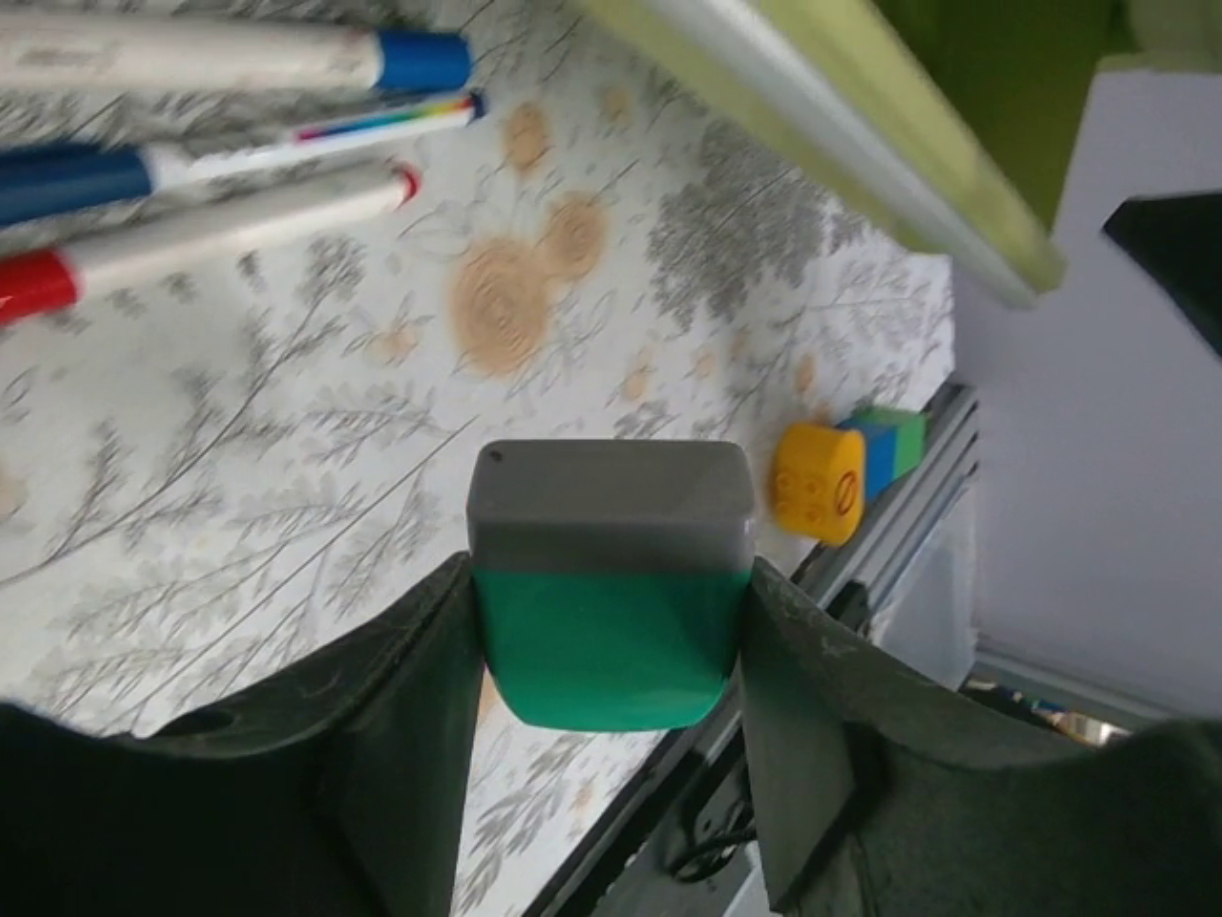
distant one of the green-and-grey block, the markers - the markers
the green-and-grey block measured width - 4 centimeters
